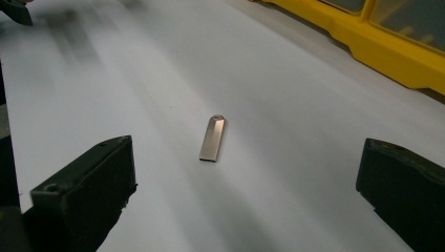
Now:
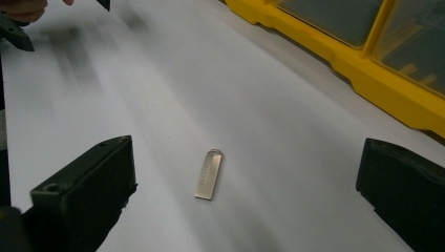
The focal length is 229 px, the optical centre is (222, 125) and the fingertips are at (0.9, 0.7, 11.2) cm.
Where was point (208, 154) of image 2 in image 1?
[211, 120]
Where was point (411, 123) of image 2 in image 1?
[410, 83]
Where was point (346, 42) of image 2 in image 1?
[345, 9]
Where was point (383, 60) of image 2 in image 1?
[381, 23]
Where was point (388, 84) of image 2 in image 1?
[387, 45]
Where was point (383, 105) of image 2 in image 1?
[382, 68]
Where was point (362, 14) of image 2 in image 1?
out of view
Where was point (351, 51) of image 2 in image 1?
[349, 17]
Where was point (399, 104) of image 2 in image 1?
[398, 65]
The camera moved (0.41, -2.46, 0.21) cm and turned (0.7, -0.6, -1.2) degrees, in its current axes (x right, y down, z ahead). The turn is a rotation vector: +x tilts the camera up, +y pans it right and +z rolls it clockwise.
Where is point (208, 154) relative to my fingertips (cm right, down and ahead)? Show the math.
Same point in image 1: (211, 120)
Lens distortion: small
Corrected for the turn = (211, 120) rotated by (-0.7, 0.6, 1.2) degrees = (213, 123)
Disparity in y = 123 - 154 = -31 px
Pixels from centre = 123 - 125 = -2 px
Depth = (focal length * move down - pixels from centre * move ahead) / disparity = (229 * (-2.46) - (-2) * 0.21) / (-31) = (-563.34 - (-0.42)) / (-31) = -562.92 / (-31) = 18.2 cm
Right of the camera = (x - centre x) * depth / focal length = (208 - 222) * 18.2 / 229 = -1.1 cm
Down from the camera = (y - centre y) * depth / focal length = (154 - 125) * 18.2 / 229 = 2.3 cm
From the fingertips = (right, down, depth) - fingertips = (-1.1, 2.3, 18.2) - (0.9, 0.7, 11.2) = (-2.0, 1.6, 7.0) cm
Between the fingers? no
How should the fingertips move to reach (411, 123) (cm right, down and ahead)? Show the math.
Same point in image 1: (410, 83)
Lens distortion: small
Corrected for the turn = (410, 83) rotated by (-0.7, 0.6, 1.2) degrees = (414, 90)
Disparity in y = 90 - 123 = -33 px
Pixels from centre = 90 - 125 = -35 px
Depth = (focal length * move down - pixels from centre * move ahead) / disparity = (229 * (-2.46) - (-35) * 0.21) / (-33) = (-563.34 - (-7.35)) / (-33) = -555.99 / (-33) = 16.8 cm
Right of the camera: about 14.1 cm
Down from the camera: about -0.2 cm
From the fingertips = (right, down, depth) - fingertips = (14.1, -0.2, 16.8) - (0.9, 0.7, 11.2) = (13.2, -0.9, 5.6) cm
Between the fingers? no
